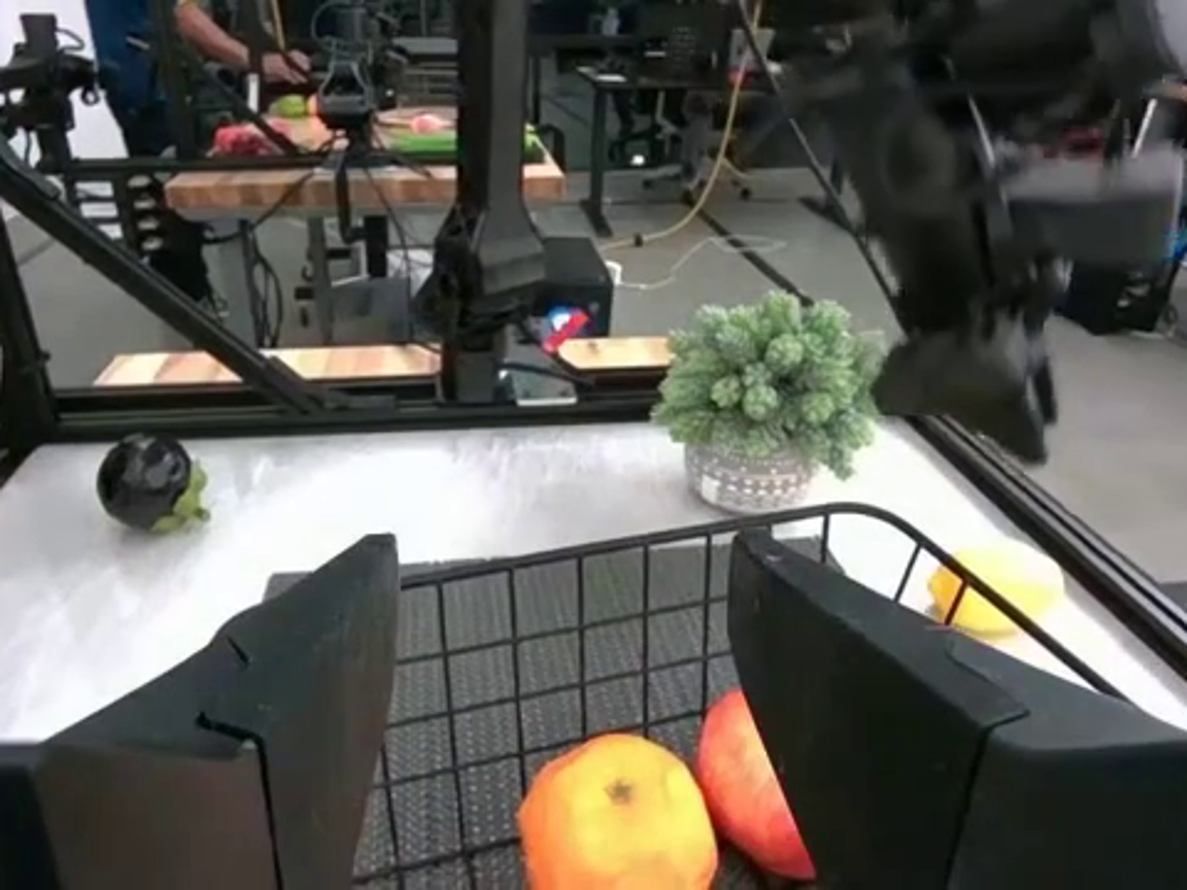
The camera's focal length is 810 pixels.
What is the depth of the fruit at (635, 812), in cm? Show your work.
Actual size ≈ 6.7 cm
Edges: (520, 812), (706, 812)
Size in the image = 706 - 520 = 186 px
Depth = focal length × actual size / size in the image = 810 × 6.7 / 186 = 29.2 cm
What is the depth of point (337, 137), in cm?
169.4
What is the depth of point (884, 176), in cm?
35.2
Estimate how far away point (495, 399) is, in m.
0.68
